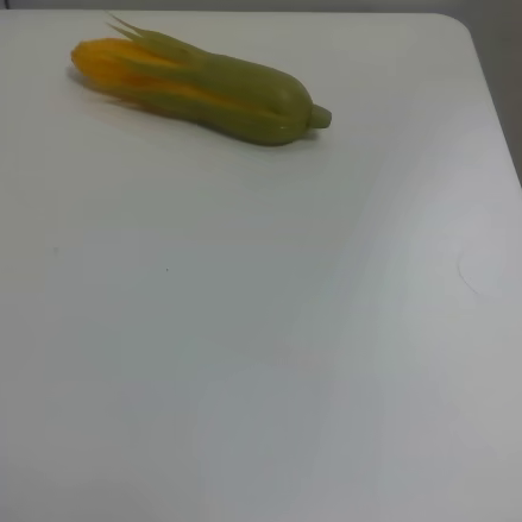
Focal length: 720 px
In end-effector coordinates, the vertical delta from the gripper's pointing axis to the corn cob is 0.3 cm up.
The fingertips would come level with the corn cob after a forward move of 43.6 cm.
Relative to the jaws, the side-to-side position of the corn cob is 4.1 cm to the left.
